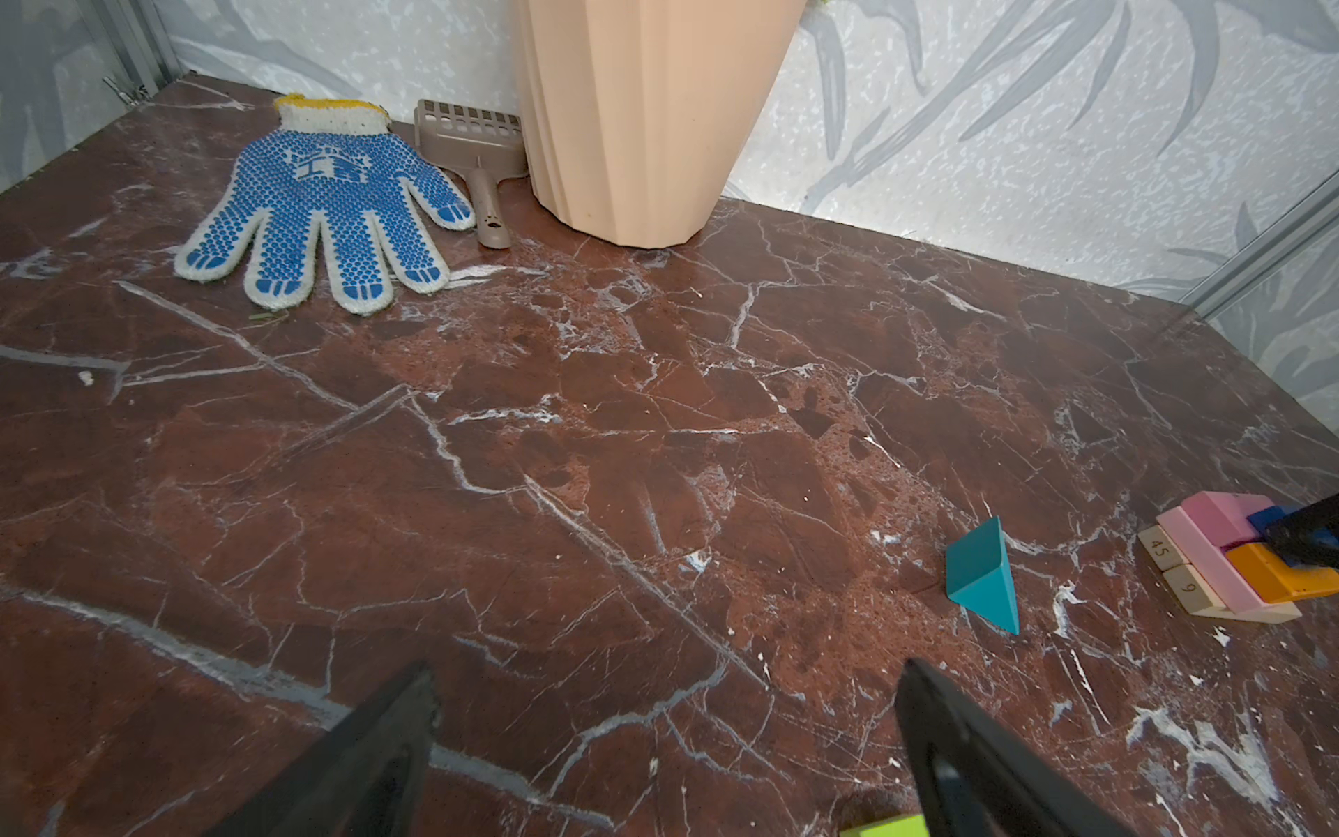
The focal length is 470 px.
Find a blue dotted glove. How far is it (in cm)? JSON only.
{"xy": [328, 178], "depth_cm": 31.5}
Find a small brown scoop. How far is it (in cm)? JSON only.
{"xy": [467, 141], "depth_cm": 36.3}
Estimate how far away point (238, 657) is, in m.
0.16
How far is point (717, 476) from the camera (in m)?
0.26
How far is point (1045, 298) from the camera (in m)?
0.52
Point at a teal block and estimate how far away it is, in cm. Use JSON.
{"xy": [978, 559], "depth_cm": 23.9}
